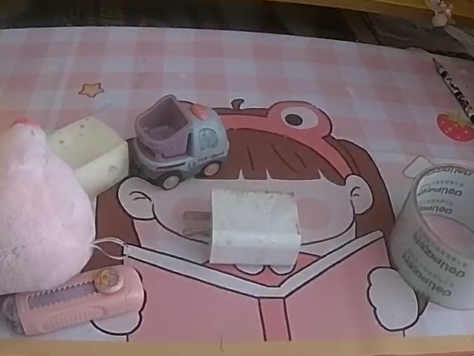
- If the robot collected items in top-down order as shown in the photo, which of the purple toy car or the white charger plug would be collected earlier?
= the purple toy car
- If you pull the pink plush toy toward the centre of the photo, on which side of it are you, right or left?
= right
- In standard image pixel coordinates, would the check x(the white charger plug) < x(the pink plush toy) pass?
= no
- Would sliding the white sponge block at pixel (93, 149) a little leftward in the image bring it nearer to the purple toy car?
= no
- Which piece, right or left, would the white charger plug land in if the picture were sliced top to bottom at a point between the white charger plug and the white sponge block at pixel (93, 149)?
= right
